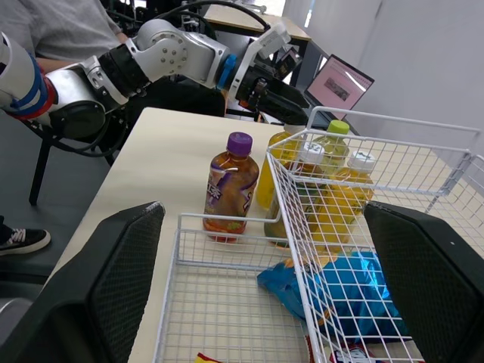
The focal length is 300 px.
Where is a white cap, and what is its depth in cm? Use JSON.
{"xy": [361, 162], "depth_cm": 35.6}
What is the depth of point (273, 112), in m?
0.387
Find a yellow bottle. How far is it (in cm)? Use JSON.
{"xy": [286, 154], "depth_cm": 35.5}
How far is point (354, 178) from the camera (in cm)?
36.2
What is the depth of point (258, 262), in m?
0.388
